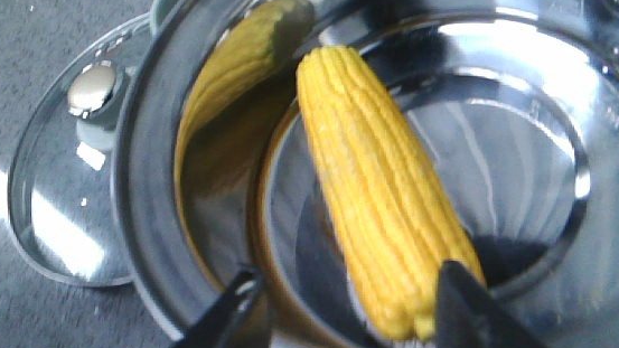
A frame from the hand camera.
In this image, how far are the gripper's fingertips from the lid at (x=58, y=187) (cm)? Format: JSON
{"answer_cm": 34.1}
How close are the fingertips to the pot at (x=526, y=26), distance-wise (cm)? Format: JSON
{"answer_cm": 19.4}
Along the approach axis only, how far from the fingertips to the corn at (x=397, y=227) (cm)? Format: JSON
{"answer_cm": 6.8}
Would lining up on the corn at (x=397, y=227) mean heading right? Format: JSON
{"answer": true}
